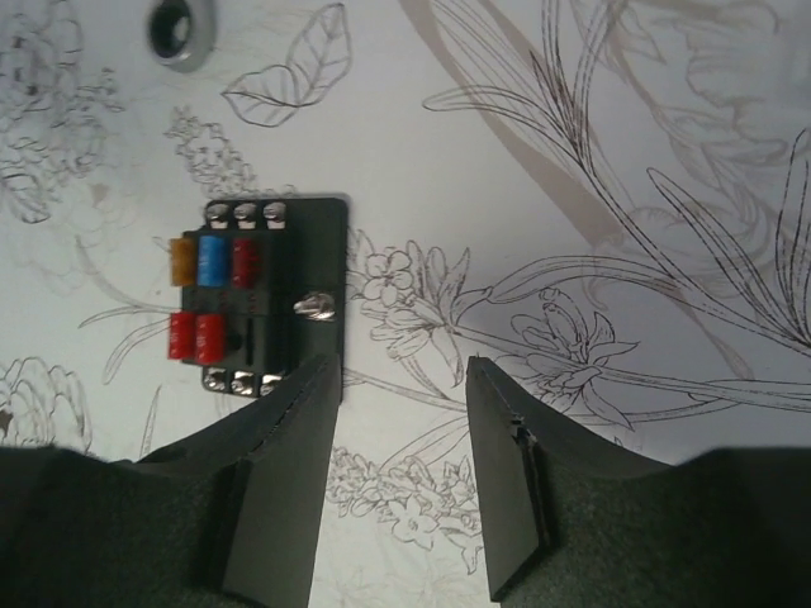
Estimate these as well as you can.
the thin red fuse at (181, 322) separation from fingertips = 10 cm
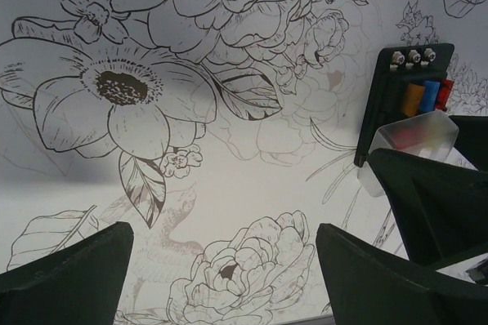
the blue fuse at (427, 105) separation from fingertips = 17 cm
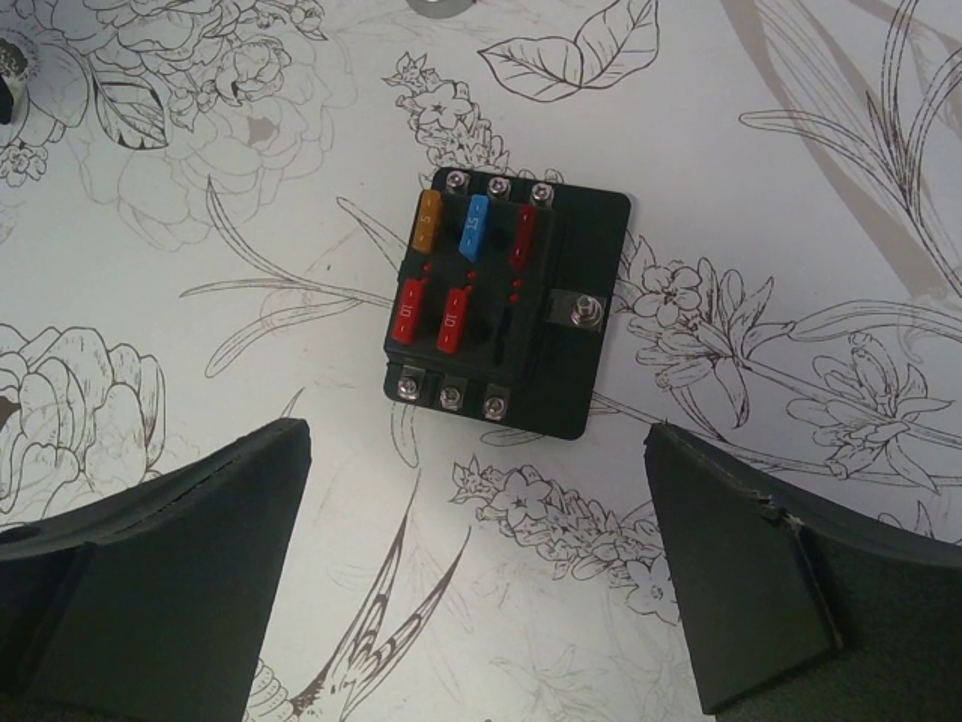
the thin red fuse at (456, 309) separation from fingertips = 5 cm
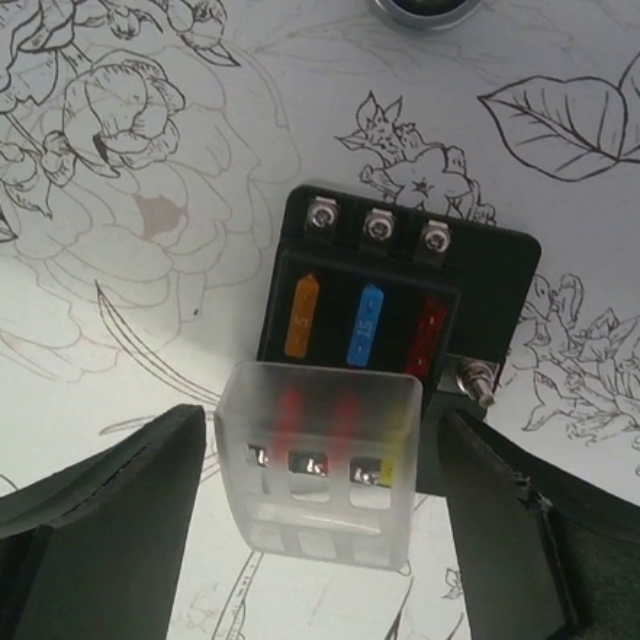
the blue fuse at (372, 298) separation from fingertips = 4 cm
